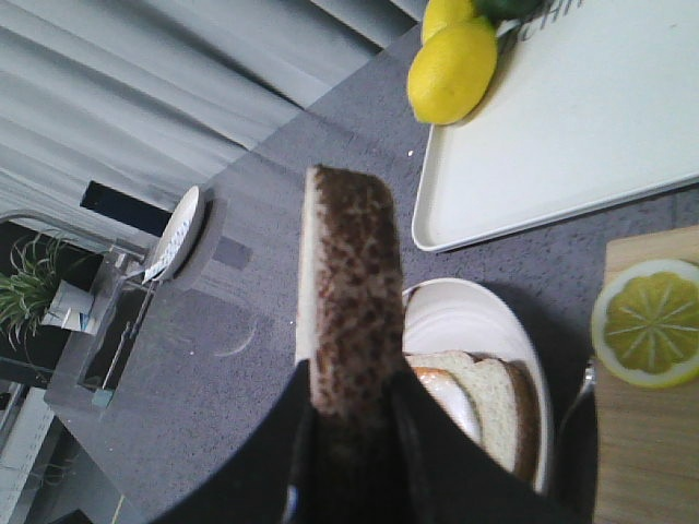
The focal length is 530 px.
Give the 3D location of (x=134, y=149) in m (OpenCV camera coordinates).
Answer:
(-0.495, -0.231, 1.220)

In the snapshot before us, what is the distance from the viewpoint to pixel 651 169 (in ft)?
0.90

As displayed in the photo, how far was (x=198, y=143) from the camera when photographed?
43.66 inches

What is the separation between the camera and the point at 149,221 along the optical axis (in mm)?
1453

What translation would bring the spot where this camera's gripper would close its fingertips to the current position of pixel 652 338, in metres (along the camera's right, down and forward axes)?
(0.126, 0.006, 0.111)

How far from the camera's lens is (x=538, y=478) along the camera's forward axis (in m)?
0.24

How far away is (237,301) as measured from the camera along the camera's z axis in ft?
2.35

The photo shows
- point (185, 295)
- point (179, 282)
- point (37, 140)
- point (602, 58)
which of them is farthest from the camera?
point (37, 140)

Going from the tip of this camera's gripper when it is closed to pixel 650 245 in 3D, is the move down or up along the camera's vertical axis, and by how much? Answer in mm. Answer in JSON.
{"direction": "up", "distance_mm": 34}

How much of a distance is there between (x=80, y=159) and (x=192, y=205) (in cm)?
35.2

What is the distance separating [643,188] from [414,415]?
0.748 ft

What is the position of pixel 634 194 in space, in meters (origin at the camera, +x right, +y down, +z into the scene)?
(0.141, -0.028, 0.271)

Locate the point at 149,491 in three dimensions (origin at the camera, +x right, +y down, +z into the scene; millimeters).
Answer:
(-273, 323, 722)

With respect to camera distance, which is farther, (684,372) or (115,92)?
(115,92)

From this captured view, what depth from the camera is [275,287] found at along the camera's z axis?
24.49 inches

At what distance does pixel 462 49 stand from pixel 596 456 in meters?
0.31

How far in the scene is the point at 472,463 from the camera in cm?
7.3

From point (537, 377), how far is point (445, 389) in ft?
0.18

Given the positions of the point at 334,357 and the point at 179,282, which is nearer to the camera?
the point at 334,357

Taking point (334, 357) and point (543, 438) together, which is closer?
point (334, 357)

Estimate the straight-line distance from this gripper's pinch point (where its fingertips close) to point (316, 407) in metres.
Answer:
0.03

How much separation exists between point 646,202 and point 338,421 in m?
0.24

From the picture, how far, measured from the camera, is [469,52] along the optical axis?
41.4 centimetres

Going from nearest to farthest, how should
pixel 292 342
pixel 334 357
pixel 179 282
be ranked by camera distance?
1. pixel 334 357
2. pixel 292 342
3. pixel 179 282

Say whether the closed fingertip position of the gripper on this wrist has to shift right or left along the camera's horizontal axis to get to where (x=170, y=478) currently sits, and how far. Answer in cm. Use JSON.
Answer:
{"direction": "left", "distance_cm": 22.8}

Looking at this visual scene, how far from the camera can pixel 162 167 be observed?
1.27 meters

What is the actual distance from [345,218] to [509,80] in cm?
35.7
